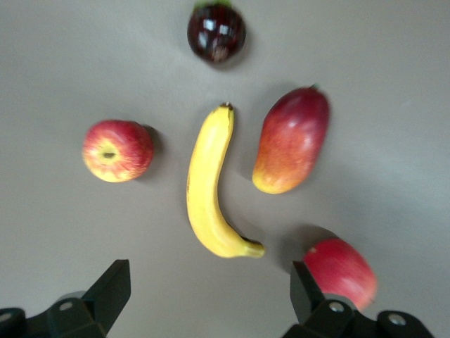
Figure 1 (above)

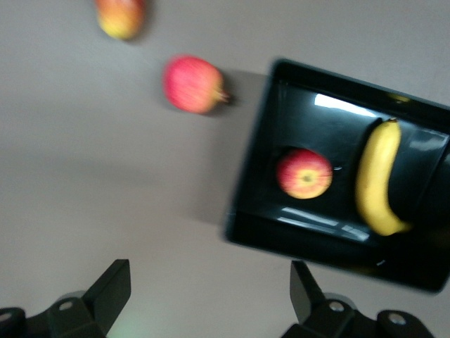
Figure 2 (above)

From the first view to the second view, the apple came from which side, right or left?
Left
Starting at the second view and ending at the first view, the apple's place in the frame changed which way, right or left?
Left
